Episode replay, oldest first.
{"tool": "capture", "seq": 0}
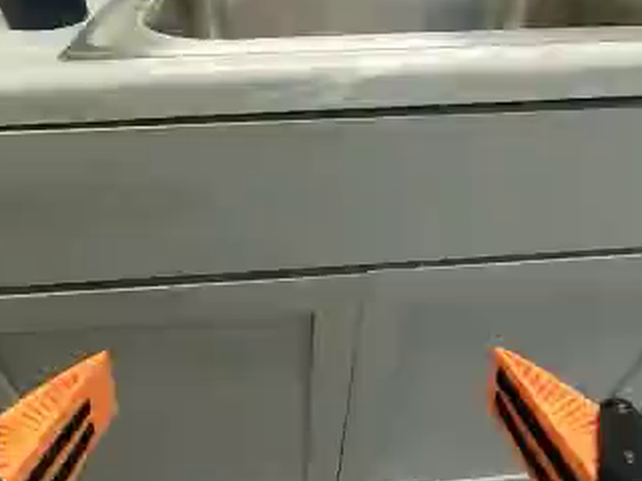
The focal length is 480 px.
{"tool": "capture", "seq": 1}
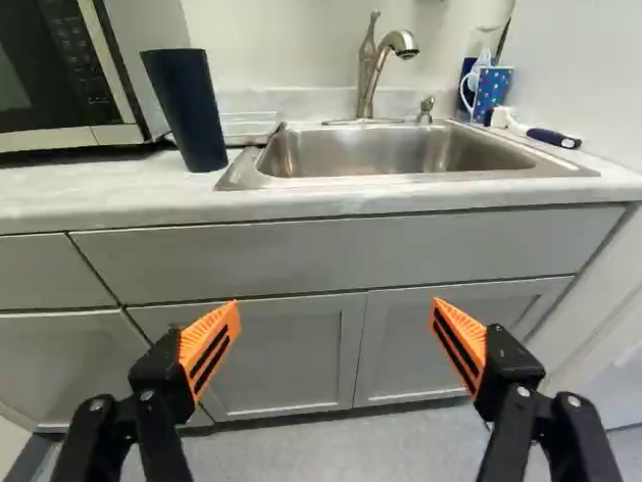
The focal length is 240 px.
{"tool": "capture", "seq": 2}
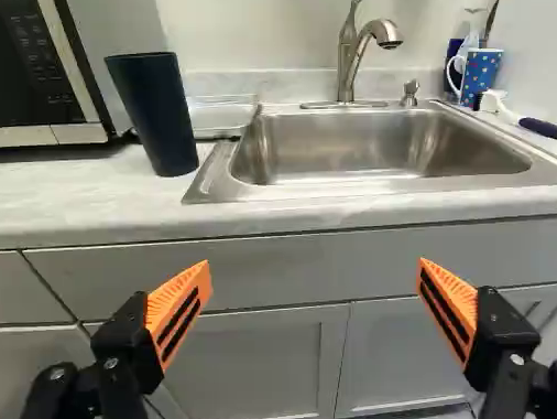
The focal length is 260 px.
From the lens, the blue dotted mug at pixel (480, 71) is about 62.5 cm away.
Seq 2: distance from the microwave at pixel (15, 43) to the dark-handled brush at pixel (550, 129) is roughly 94.4 cm
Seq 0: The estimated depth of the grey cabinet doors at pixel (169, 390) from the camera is 52.1 cm.
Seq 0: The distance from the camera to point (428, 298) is 48.4 cm.
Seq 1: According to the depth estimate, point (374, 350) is 55.8 cm from the camera.
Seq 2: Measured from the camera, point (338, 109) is 72.3 cm away.
